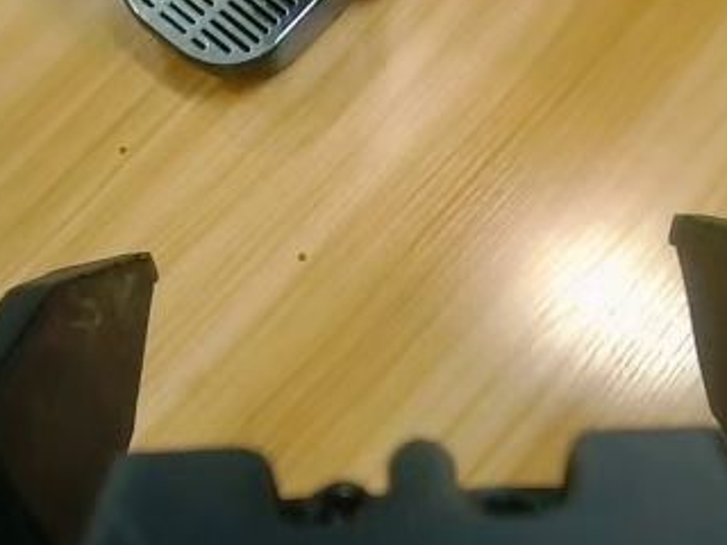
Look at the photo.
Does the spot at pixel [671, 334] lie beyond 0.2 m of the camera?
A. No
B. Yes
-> B. Yes
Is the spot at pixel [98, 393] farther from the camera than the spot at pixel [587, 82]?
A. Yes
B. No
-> B. No
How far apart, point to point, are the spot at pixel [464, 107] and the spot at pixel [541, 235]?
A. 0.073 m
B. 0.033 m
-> A. 0.073 m
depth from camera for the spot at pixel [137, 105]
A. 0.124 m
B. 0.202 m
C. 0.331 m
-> C. 0.331 m
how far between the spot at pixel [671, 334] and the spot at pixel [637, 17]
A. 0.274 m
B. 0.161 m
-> B. 0.161 m
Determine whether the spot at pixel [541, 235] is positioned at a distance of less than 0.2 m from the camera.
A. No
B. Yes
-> A. No
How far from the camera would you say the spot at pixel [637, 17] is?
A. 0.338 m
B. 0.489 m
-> A. 0.338 m
